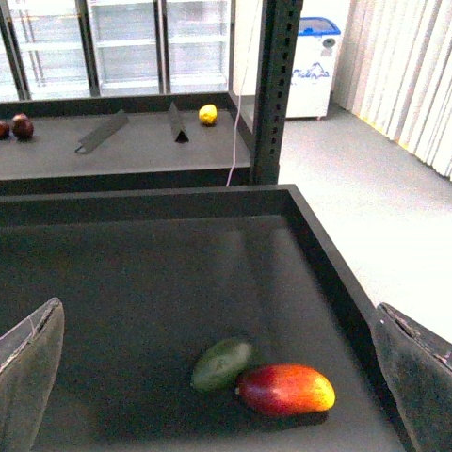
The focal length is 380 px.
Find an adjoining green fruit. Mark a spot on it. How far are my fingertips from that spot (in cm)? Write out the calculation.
Where the fingertips would meet: pixel (216, 314), depth ≈ 10.0 cm
Adjoining green fruit: pixel (217, 371), depth ≈ 49.4 cm
Ahead = object depth - fingertip depth = 49.4 - 10.0 = 39.4 cm
Right of the fingertips ≈ 3.2 cm
Down from the fingertips ≈ 16.4 cm
Total distance = sqrt(ahead^2 + right^2 + down^2) = sqrt(39.4^2 + 3.2^2 + 16.4^2) = 42.8 cm
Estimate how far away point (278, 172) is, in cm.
89.0
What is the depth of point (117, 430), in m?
0.471
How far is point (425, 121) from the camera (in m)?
2.645
